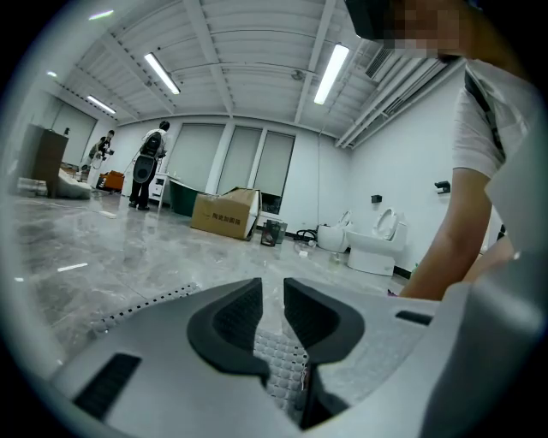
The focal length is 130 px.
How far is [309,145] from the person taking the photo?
3.061 meters

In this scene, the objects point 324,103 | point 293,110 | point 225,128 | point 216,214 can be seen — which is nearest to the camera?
point 216,214

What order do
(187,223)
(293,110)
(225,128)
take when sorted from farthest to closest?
(225,128) → (293,110) → (187,223)

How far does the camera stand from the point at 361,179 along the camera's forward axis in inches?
97.04

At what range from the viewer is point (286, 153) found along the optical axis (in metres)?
3.139

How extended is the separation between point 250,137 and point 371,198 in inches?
126.53

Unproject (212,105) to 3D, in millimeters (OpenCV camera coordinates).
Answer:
(-1614, -3031, 2672)

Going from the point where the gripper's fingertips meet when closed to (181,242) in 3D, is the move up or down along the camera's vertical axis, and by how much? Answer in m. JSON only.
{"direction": "down", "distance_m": 0.158}

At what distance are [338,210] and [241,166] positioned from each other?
106.04 inches

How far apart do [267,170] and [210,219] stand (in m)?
2.101

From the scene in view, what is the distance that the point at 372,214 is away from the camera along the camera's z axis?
2008mm

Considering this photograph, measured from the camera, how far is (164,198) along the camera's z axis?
102.13 inches

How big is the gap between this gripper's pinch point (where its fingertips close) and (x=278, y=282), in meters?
0.683

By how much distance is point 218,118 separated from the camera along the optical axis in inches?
118.13

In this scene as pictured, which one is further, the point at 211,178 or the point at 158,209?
the point at 211,178

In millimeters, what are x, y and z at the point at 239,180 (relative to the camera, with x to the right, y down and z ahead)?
(-826, -927, 3114)

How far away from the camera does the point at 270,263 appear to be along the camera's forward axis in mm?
992

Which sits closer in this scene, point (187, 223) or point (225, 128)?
point (187, 223)

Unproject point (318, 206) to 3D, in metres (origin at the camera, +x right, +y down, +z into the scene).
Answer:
(1.142, -0.256, 3.058)

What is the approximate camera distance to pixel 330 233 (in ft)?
7.246

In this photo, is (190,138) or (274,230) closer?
(274,230)

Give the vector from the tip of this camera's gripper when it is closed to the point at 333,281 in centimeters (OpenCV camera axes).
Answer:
(44.5, 42.9, 73.8)

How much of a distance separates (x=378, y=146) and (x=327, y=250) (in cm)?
228.8

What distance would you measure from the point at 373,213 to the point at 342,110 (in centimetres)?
233.3

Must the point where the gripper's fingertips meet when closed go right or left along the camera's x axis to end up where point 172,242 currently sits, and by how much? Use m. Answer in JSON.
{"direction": "left", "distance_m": 0.793}

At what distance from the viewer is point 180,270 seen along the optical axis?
55.0cm

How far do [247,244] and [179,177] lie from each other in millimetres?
3001
